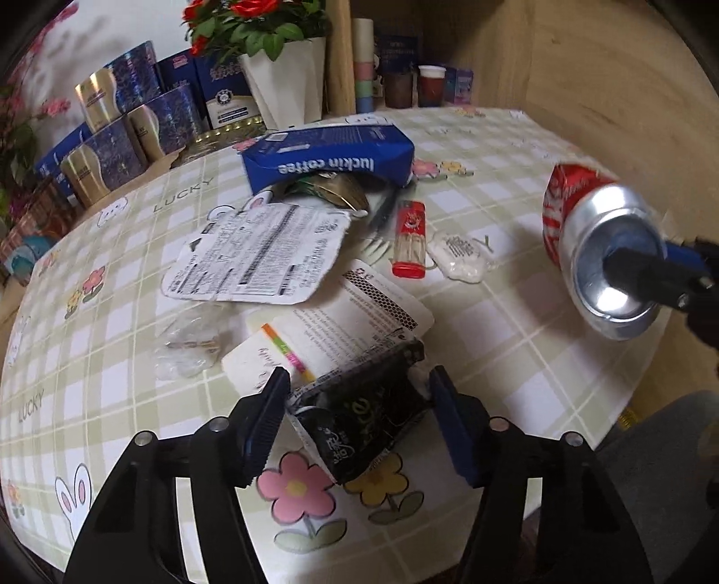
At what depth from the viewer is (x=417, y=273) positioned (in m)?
0.185

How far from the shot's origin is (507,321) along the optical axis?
0.539ft

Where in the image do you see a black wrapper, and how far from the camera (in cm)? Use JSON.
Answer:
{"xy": [360, 427], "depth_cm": 10.5}

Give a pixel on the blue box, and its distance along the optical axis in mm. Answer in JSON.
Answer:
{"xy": [328, 157], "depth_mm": 199}

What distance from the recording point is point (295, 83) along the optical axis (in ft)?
1.266

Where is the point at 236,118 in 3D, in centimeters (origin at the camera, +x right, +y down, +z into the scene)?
(-32.1, -47.9, 56.9)

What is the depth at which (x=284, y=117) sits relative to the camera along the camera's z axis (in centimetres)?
44.5

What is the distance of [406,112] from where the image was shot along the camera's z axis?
437 millimetres

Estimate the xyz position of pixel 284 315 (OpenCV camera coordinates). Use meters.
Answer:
(-0.043, 0.010, 0.160)

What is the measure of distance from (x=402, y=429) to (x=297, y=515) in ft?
0.229

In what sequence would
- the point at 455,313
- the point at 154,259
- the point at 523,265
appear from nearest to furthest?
the point at 455,313 < the point at 523,265 < the point at 154,259

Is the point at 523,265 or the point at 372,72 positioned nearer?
the point at 523,265

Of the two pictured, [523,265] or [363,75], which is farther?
[363,75]

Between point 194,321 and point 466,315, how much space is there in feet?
0.604

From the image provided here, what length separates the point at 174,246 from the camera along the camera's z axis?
0.228 m

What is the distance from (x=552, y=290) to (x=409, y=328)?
129 mm

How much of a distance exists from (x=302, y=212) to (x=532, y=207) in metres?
0.237

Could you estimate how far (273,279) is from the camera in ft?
0.485

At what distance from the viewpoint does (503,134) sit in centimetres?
39.0
